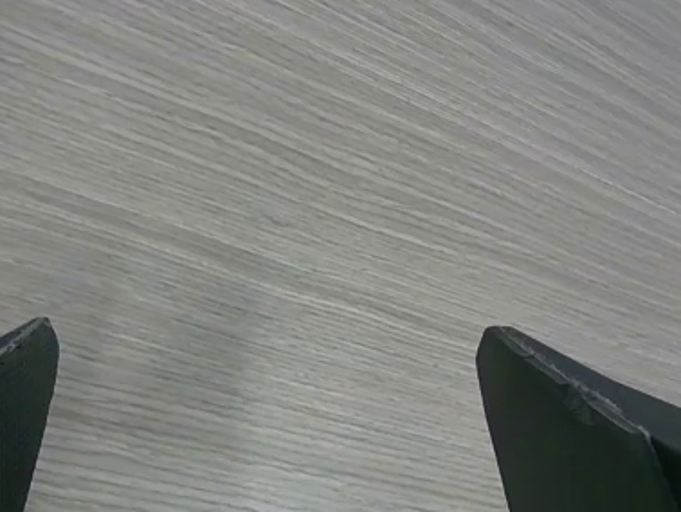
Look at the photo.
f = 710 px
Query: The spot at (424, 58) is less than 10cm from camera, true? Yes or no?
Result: no
